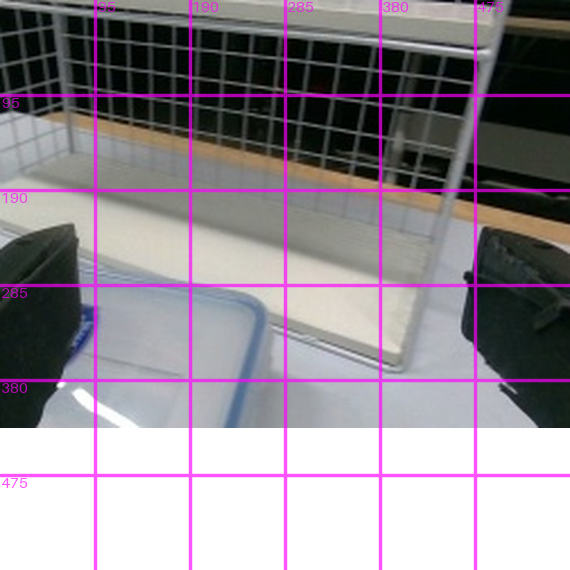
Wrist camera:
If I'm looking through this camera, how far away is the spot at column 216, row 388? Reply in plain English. Close to 200 mm.
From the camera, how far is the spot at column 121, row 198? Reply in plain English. The camera is 449 mm from the spot at column 121, row 198.
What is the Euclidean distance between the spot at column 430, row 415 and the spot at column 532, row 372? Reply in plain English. ~224 mm
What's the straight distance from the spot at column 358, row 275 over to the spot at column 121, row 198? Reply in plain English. It's about 228 mm.
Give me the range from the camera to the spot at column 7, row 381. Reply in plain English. Somewhere near 62 mm.
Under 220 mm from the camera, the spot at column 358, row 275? no
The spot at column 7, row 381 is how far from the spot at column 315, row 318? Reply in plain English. 276 mm or so.
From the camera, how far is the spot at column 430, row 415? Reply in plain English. The depth is 282 mm.
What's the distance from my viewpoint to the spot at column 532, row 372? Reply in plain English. 81 mm.
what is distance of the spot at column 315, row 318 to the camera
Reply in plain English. That's 328 mm.
